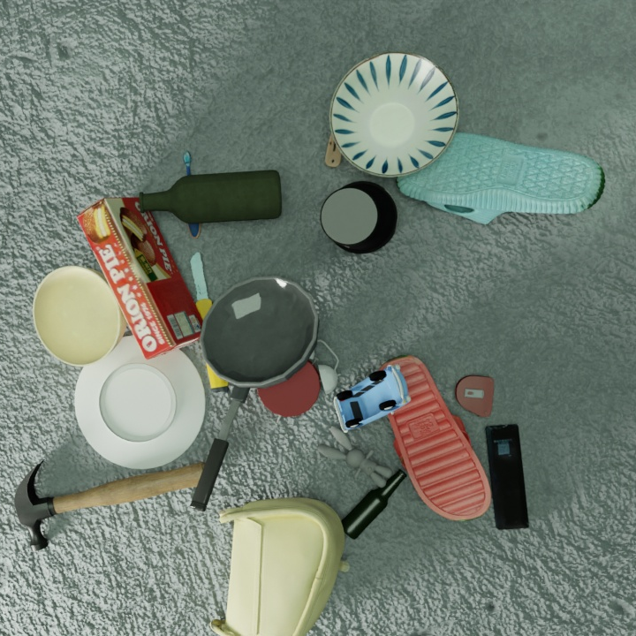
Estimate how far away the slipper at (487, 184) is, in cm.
113.7
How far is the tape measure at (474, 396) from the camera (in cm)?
117.0
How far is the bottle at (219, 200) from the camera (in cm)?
119.2
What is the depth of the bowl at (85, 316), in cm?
122.6
